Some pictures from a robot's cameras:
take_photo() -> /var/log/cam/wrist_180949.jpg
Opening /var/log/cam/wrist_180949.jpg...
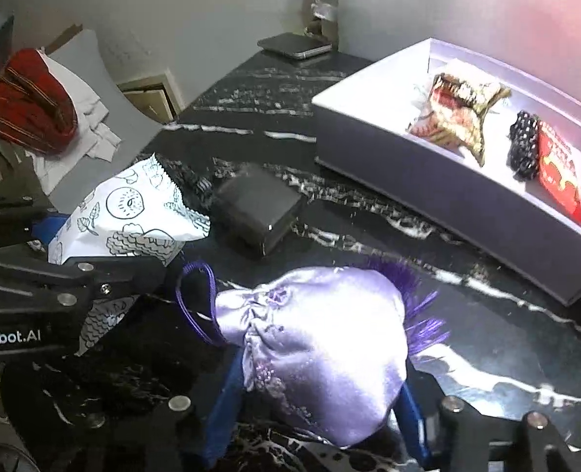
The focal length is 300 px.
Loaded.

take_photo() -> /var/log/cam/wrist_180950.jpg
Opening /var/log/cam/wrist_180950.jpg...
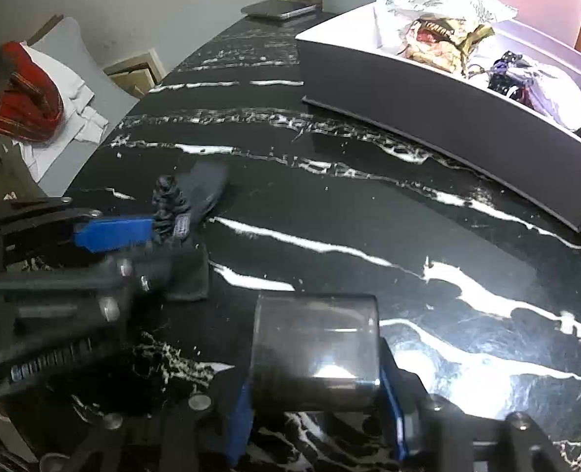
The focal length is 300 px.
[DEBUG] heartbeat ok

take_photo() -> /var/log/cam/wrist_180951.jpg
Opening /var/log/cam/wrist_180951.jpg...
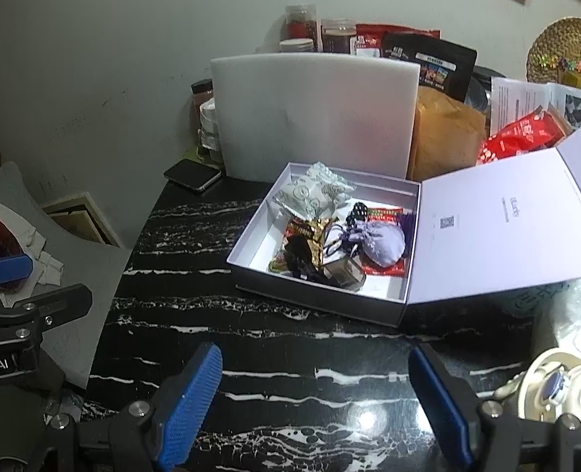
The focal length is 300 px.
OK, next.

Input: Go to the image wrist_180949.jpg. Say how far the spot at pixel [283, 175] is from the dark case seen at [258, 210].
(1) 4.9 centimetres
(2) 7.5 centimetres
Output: (2) 7.5 centimetres
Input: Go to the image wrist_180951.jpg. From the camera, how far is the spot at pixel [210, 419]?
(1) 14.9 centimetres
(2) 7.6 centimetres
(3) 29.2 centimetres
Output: (3) 29.2 centimetres
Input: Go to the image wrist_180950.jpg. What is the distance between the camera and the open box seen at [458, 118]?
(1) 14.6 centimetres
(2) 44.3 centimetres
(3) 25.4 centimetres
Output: (1) 14.6 centimetres
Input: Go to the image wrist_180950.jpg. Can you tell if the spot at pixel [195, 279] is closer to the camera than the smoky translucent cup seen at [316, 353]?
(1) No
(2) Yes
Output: (1) No
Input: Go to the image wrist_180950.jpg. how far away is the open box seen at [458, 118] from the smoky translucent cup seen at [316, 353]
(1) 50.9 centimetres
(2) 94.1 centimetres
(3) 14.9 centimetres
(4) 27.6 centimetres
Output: (3) 14.9 centimetres
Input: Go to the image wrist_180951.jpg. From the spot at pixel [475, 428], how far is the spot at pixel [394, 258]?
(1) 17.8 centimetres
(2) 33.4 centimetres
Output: (2) 33.4 centimetres
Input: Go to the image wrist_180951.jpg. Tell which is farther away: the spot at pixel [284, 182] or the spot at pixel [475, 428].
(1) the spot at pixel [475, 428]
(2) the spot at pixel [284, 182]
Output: (2) the spot at pixel [284, 182]
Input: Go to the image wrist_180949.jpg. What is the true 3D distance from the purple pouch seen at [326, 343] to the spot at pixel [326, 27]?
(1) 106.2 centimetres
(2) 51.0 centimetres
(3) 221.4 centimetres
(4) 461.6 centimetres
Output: (2) 51.0 centimetres
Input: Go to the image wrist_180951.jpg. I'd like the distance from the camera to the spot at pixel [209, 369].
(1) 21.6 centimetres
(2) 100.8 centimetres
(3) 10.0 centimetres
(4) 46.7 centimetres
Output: (3) 10.0 centimetres
